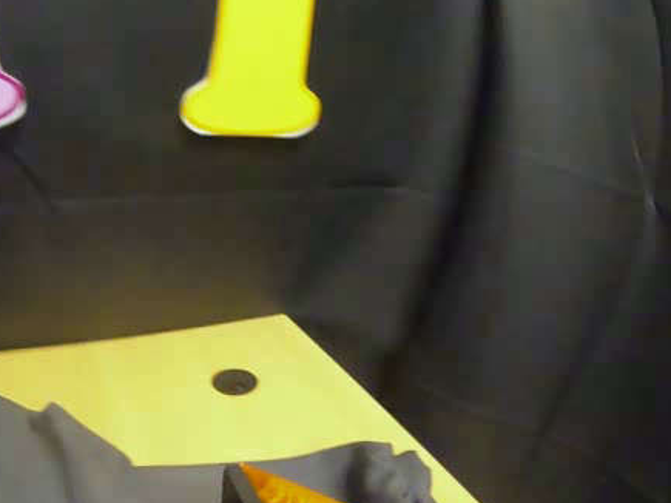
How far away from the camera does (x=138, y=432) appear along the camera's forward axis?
0.401m

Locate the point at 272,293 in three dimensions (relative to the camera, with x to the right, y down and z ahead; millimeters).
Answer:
(-83, 63, 652)

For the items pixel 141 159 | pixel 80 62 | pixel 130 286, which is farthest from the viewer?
pixel 130 286

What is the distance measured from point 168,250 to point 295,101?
23.8 centimetres

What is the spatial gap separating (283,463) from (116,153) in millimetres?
360

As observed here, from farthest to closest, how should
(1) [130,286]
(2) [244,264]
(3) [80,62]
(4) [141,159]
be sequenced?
(2) [244,264] > (1) [130,286] > (4) [141,159] > (3) [80,62]

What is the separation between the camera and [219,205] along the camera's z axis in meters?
0.531

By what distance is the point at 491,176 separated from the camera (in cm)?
73.4

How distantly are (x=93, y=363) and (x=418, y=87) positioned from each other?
58.2 cm

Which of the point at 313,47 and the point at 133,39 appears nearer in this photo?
the point at 133,39

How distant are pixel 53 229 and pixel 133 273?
115 mm

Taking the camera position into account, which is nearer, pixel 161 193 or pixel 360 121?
pixel 161 193

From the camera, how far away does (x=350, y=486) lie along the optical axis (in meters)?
0.394

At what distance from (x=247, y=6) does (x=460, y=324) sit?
0.561 m

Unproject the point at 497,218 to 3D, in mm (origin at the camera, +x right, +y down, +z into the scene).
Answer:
(252, -54, 721)

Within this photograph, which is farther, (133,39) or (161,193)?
(161,193)

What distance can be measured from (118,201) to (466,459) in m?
0.646

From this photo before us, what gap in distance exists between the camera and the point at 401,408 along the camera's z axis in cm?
79.0

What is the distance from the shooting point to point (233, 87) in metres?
0.477

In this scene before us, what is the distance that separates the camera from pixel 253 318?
0.659 m

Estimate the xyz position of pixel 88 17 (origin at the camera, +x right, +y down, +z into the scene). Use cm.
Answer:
(-19.3, -24.3, 35.8)

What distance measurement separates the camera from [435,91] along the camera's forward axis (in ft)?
2.223

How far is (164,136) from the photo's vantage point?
452 mm
